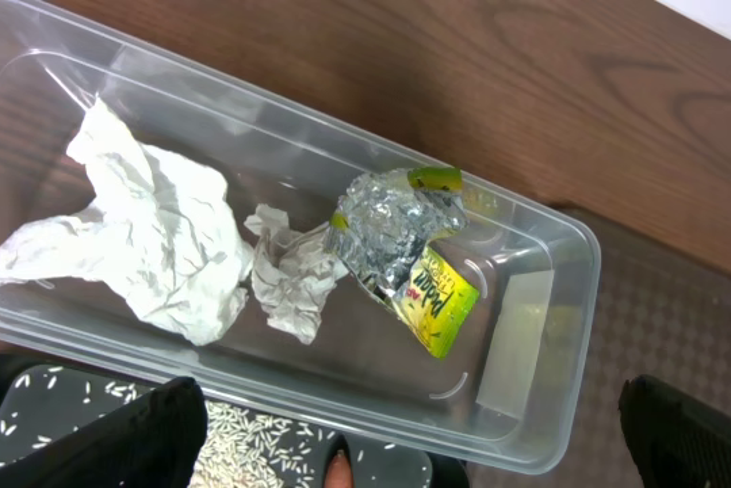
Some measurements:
tool tip to the brown serving tray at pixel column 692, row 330 along axis (centimeters)	23
L/R of the brown serving tray w.r.t. gripper	right
